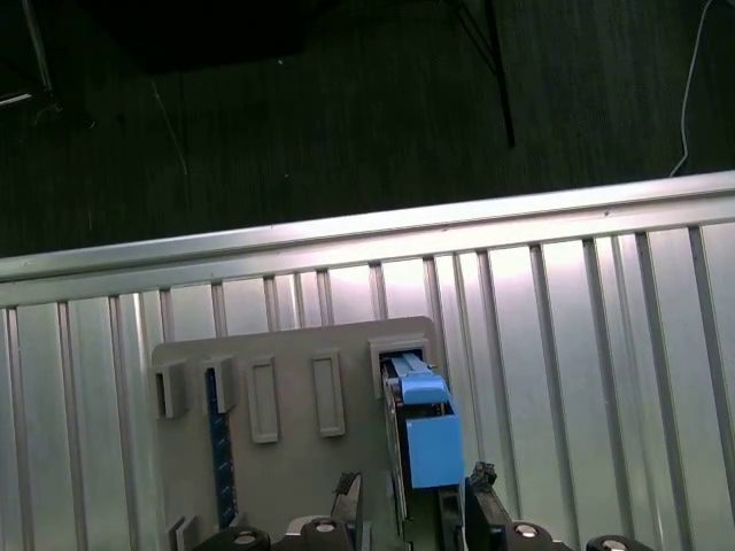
Question: The spot at pixel (673, 369) is how far from the camera in cm? Return JSON.
Answer: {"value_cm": 32.7}

Question: depth check: the disk at (427, 437) vs the grey rack at (287, 355), which is farther
Return JSON.
Answer: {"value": "grey rack"}

Question: Tell me if the spot at pixel (562, 416) is nearer to the camera than 50 cm. Return JSON.
Answer: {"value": true}

Question: What distance is the spot at pixel (569, 64) from the camera at in cm? Return JSON.
Answer: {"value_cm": 111.2}

Question: What's the distance from my viewpoint to the spot at pixel (340, 343) in cm? Return JSON.
Answer: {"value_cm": 32.3}

